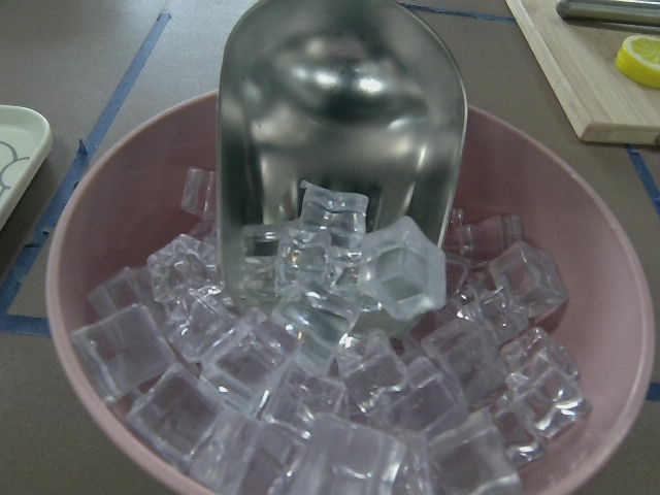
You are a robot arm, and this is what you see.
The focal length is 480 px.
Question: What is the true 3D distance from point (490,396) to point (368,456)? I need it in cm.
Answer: 5.8 cm

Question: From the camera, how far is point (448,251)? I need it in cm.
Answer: 22.1 cm

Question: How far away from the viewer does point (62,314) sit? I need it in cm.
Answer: 14.4 cm

